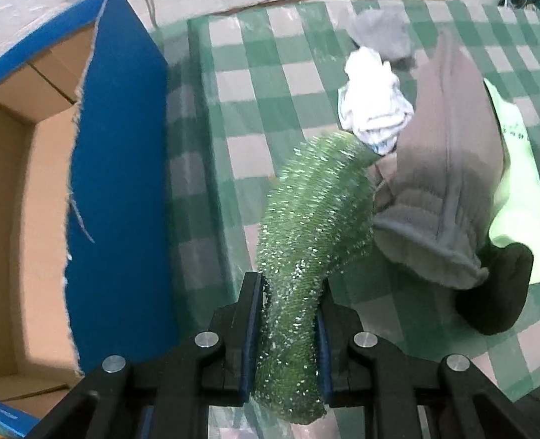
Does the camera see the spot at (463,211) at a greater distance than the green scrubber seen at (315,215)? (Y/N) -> Y.
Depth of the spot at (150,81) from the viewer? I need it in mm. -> 224mm.
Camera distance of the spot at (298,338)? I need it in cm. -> 9cm.
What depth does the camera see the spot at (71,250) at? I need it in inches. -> 4in.
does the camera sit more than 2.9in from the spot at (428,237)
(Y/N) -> Y.
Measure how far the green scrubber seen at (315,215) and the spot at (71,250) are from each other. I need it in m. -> 0.10m.
